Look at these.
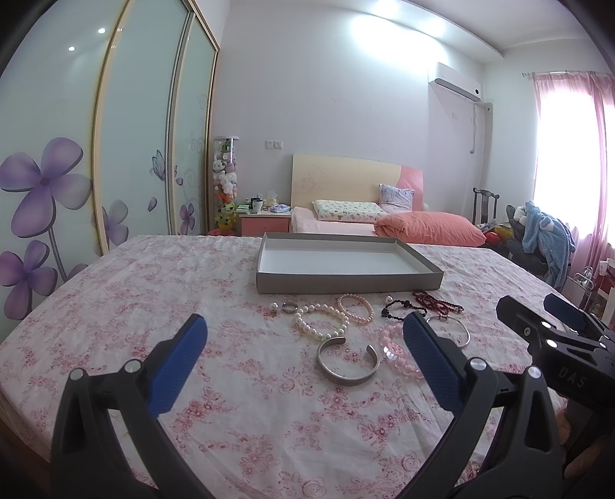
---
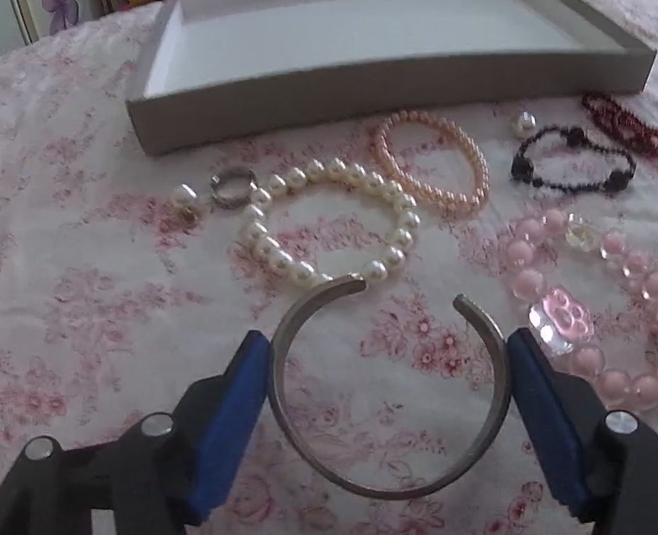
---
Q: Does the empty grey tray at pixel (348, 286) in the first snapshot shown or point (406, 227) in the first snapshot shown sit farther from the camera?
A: Point (406, 227) in the first snapshot shown.
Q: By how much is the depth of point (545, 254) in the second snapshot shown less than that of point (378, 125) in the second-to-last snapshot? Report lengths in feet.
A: 6.8 ft.
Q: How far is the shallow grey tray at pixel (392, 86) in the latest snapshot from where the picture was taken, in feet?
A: Roughly 0.7 ft.
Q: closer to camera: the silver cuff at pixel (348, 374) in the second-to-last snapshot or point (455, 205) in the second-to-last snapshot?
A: The silver cuff at pixel (348, 374) in the second-to-last snapshot.
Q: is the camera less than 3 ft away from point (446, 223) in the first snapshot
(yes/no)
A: No.
